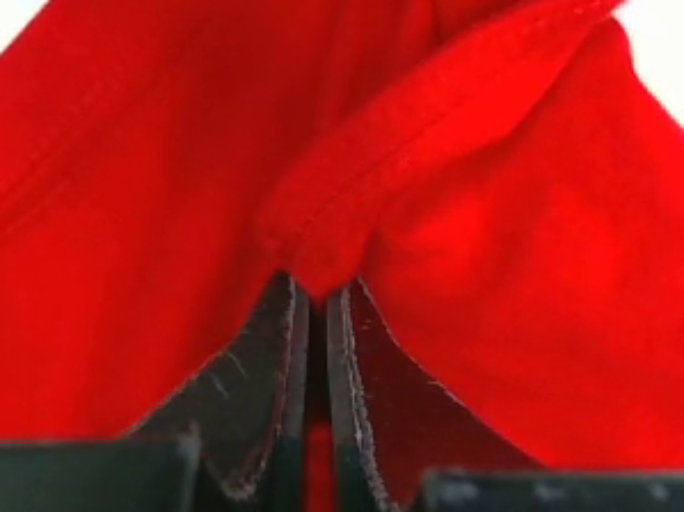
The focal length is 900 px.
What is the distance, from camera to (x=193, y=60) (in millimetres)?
157

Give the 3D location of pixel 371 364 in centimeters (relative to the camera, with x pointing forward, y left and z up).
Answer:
(10.4, -0.3, -1.2)

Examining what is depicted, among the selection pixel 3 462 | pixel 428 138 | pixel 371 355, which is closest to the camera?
pixel 3 462

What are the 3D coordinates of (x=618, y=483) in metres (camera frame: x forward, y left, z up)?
(0.034, -0.010, -0.008)

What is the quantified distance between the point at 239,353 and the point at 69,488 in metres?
0.075

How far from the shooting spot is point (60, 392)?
0.157 meters

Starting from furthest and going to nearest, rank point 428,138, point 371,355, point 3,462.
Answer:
point 428,138 > point 371,355 > point 3,462

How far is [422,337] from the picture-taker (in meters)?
0.152

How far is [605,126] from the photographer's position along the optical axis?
149 mm

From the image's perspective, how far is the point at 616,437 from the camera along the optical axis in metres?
0.150

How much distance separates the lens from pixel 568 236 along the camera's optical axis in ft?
0.488

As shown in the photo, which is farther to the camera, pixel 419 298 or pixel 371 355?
pixel 419 298

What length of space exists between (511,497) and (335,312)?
3.70 inches

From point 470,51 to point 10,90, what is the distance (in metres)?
0.081

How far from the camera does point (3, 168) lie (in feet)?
0.513

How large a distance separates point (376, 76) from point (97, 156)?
0.168ft

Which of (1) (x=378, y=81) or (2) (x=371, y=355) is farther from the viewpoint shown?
(1) (x=378, y=81)

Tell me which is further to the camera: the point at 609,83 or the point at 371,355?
the point at 609,83

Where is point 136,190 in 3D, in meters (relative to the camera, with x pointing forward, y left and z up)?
(0.158, 0.036, 0.012)

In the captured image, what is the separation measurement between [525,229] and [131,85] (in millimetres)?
72

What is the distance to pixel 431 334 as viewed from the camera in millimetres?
152

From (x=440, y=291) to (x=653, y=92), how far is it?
2.02 inches

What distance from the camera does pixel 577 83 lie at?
15.0cm
